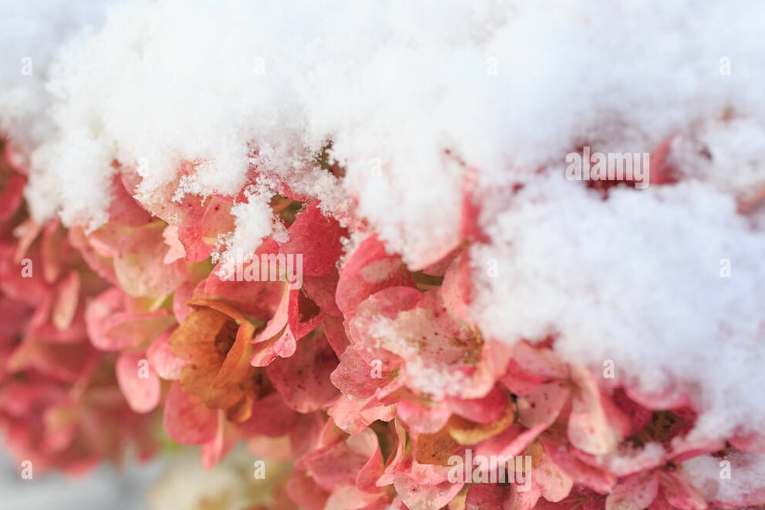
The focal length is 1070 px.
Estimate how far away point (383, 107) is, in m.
0.184
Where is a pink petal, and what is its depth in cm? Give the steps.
Location: (138, 381)
Edge pixels: (126, 353), (148, 411)
Apparent size = sqrt((148 - 126)^2 + (411 - 353)^2) = 62 px
Physical size ≈ 1.4 cm
Distance = focal length * physical size / apparent size = 1070 * 1.4 / 62 = 24.2 cm
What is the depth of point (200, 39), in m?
0.202
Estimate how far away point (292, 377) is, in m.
0.219
